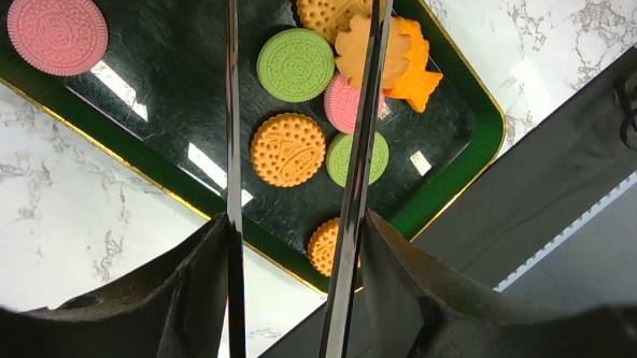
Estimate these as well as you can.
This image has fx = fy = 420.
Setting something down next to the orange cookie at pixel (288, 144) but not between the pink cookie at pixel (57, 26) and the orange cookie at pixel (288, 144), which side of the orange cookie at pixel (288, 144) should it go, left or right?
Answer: right
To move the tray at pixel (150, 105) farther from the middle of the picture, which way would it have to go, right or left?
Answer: left
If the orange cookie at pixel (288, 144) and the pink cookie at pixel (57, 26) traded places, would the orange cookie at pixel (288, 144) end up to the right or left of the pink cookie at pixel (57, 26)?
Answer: left
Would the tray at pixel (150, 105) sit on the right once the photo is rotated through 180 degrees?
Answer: yes
